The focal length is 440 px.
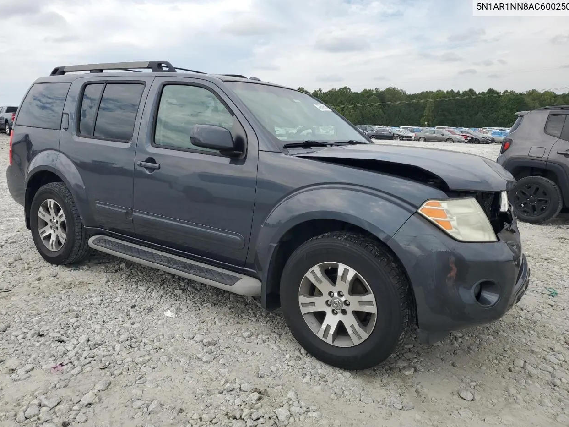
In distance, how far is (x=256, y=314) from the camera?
3.50 meters

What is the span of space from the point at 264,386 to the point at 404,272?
3.47 ft

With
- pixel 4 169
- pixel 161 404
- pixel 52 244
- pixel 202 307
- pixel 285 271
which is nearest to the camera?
pixel 161 404

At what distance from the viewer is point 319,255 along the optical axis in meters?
2.67

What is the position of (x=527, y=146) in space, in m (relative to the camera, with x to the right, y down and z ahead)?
(3.86, -1.06, 6.98)

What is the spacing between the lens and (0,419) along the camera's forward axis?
2221 millimetres

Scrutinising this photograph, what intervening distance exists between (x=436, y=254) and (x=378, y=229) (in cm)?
34

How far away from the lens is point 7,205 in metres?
7.53

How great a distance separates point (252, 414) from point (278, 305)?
85 cm

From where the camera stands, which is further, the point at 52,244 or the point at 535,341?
the point at 52,244

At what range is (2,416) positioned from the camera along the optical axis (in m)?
2.24

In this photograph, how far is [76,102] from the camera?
417 centimetres

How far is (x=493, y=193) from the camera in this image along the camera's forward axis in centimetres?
265

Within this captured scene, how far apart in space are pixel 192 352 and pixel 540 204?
613 centimetres

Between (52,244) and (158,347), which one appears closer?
(158,347)

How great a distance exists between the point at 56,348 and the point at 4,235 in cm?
333

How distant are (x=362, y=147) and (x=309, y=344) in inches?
58.6

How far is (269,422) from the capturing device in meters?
2.29

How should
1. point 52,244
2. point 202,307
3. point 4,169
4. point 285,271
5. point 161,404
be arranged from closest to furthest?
1. point 161,404
2. point 285,271
3. point 202,307
4. point 52,244
5. point 4,169

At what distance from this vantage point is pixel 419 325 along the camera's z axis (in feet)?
8.17

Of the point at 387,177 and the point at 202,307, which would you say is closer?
the point at 387,177

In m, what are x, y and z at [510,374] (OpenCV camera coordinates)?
(1.43, 1.02, 2.78)

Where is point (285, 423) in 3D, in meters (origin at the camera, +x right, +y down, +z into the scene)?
(0.00, 1.09, 2.28)
